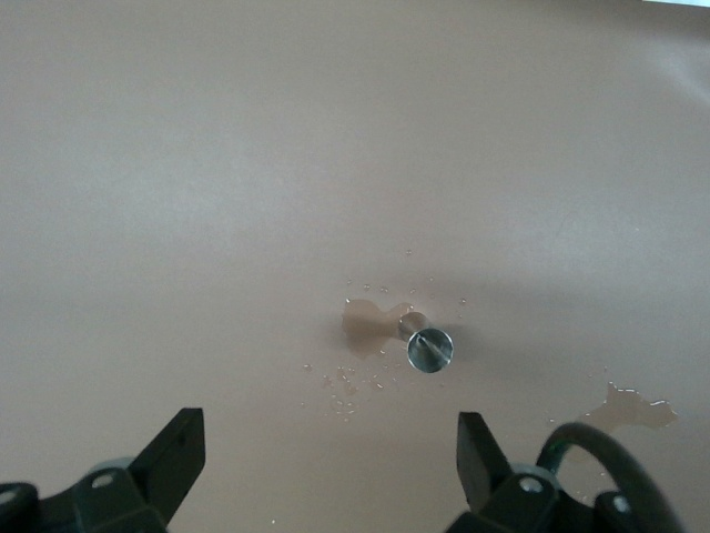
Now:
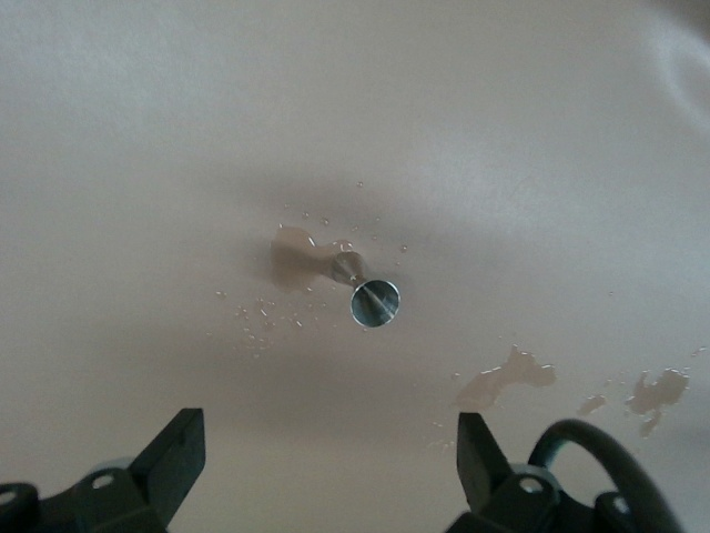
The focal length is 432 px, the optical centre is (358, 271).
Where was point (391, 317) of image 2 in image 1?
[447, 361]
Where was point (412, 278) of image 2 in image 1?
[477, 327]
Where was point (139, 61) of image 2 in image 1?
[224, 197]
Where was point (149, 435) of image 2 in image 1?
[265, 505]
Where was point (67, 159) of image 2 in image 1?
[183, 277]
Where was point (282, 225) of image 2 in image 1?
[348, 299]
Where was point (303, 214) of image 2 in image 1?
[365, 287]
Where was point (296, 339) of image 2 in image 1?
[380, 400]
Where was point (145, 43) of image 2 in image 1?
[227, 184]
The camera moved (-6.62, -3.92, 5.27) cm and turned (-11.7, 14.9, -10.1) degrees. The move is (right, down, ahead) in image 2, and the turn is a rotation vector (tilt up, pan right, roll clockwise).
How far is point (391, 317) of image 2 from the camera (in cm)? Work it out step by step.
Same point in image 1: (447, 361)
Lens distortion: small
Without the rotation = (447, 361) rotated by (11.7, -14.9, 10.1) degrees = (324, 275)
Parallax in x = 324 - 391 = -67 px
Pixels from centre = 324 - 358 = -34 px
Depth = (focal length * move right - pixels from centre * move ahead) / parallax = (432 * (-6.62) - (-34) * 5.27) / (-67) = (-2859.84 - (-179.18)) / (-67) = -2680.66 / (-67) = 40.0 cm
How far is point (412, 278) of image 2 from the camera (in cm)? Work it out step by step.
Same point in image 1: (477, 327)
Lens distortion: small
Without the rotation = (477, 327) rotated by (11.7, -14.9, 10.1) degrees = (358, 247)
Parallax in x = 358 - 412 = -54 px
Pixels from centre = 358 - 358 = 0 px
Depth = (focal length * move right - pixels from centre * move ahead) / parallax = (432 * (-6.62) - 0 * 5.27) / (-54) = (-2859.84 - 0) / (-54) = -2859.84 / (-54) = 53.0 cm
